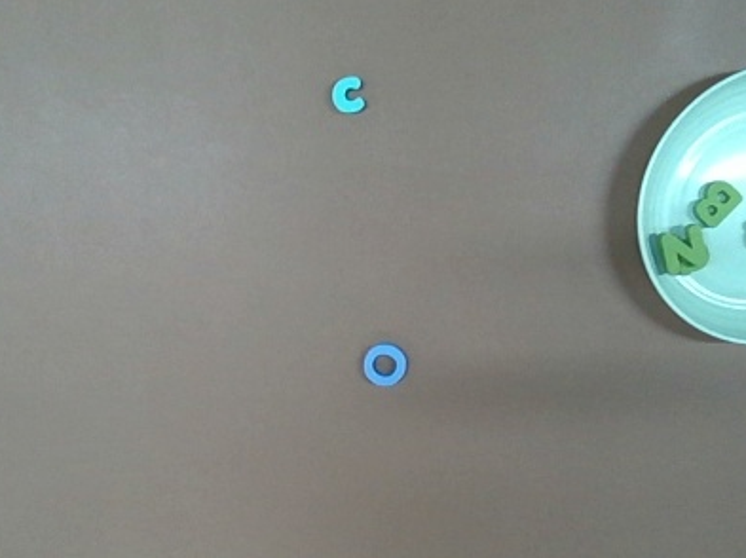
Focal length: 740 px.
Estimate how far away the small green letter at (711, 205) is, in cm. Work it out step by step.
Actual size ≈ 3.2 cm
Endpoints: (699, 218), (731, 186)
Size in pixels = √((731 - 699)² + (218 - 186)²) = 45 px
Distance from the camera = focal length · actual size / size in pixels = 740 · 3.2 / 45 = 52.6 cm
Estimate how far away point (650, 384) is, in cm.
57.3
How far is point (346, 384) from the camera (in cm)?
58.0
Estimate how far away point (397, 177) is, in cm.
54.6
